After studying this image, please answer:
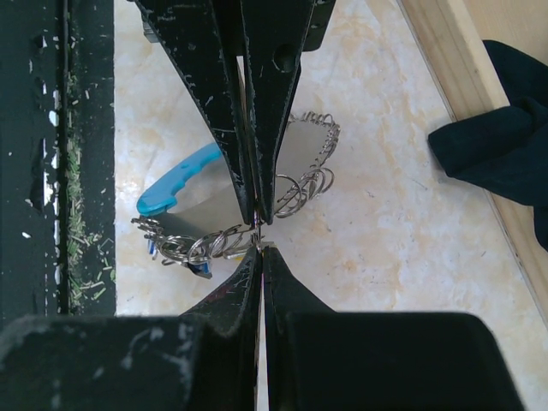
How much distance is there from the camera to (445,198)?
34.0cm

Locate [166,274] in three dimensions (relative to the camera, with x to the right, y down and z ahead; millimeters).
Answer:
(-91, 56, 284)

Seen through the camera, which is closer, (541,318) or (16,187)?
(16,187)

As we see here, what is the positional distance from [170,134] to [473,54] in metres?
0.271

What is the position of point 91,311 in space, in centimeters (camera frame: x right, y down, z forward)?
(-15.8, 8.9, 28.7)

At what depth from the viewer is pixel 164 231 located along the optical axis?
18.4 cm

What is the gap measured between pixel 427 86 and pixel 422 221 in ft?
0.448

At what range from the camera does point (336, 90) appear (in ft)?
1.037

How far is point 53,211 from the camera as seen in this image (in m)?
0.265

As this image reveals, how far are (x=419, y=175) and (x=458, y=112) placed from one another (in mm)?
72

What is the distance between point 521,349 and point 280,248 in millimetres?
293

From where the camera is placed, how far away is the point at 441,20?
29.7cm

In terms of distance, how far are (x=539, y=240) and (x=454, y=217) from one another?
0.236ft

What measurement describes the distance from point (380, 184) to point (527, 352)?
25.1 centimetres

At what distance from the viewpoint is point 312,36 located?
5.68 inches

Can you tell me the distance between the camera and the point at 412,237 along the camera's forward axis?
332mm

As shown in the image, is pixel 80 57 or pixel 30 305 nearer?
pixel 30 305

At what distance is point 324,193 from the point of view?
0.314 m

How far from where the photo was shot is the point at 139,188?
0.279 m

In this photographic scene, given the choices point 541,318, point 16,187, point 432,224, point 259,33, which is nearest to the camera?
point 259,33

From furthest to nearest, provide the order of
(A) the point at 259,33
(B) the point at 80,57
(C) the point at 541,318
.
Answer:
1. (C) the point at 541,318
2. (B) the point at 80,57
3. (A) the point at 259,33

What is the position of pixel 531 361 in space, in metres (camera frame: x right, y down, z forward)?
(0.280, 0.167, 0.362)

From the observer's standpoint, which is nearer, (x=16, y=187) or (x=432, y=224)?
(x=16, y=187)
